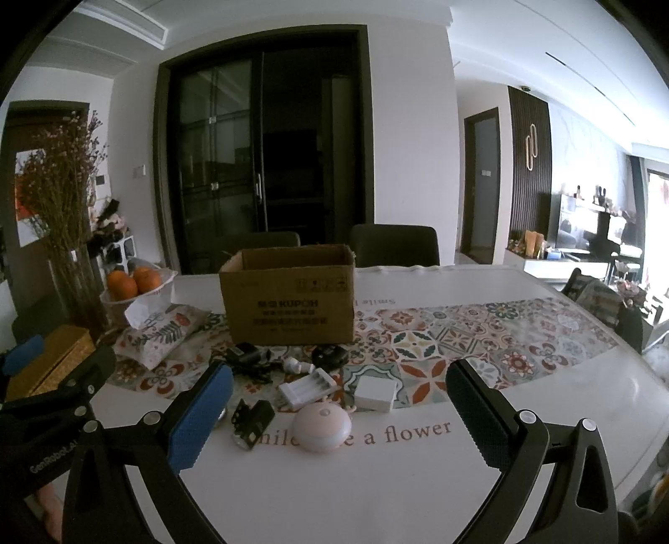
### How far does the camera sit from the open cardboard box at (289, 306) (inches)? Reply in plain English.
The open cardboard box at (289, 306) sits 16.8 inches from the camera.

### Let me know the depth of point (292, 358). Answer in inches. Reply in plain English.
Point (292, 358) is at a depth of 15.5 inches.

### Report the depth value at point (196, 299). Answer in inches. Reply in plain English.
Point (196, 299) has a depth from the camera of 26.0 inches.

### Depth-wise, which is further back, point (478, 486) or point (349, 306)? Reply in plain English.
Of point (478, 486) and point (349, 306), the one with the larger depth is point (349, 306).

